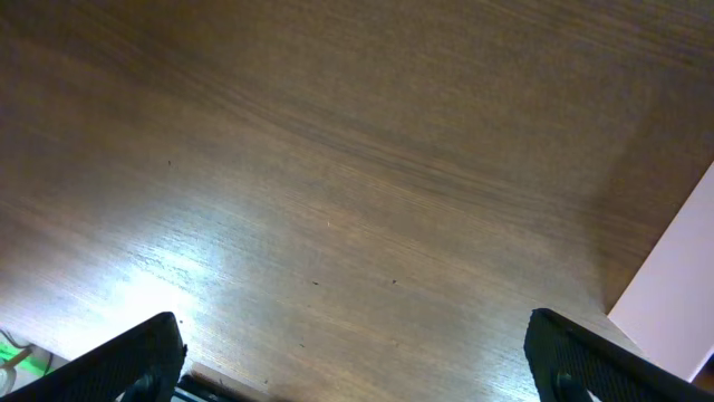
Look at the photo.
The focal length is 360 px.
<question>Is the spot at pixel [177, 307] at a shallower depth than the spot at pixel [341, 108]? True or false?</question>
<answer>False</answer>
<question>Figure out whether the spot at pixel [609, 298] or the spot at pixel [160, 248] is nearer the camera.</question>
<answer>The spot at pixel [609, 298]</answer>
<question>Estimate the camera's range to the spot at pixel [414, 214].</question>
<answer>36.0 cm</answer>
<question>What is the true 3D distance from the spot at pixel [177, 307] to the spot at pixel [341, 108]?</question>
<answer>30.4 cm</answer>
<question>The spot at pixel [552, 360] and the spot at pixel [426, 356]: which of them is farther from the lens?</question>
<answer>The spot at pixel [426, 356]</answer>
